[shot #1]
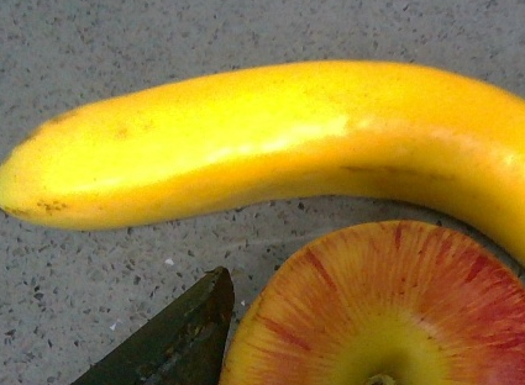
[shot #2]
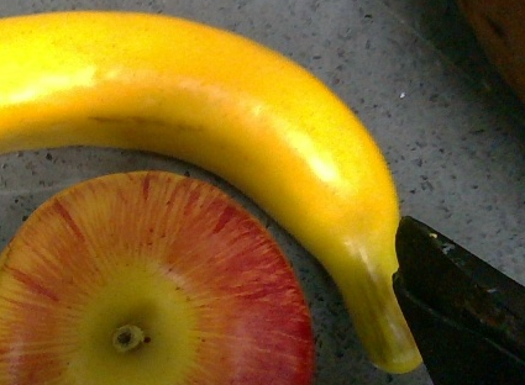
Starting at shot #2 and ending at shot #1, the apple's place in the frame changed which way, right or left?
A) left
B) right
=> B
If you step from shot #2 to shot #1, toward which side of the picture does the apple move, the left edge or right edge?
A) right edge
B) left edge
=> A
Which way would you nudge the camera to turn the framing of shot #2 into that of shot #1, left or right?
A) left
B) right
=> A
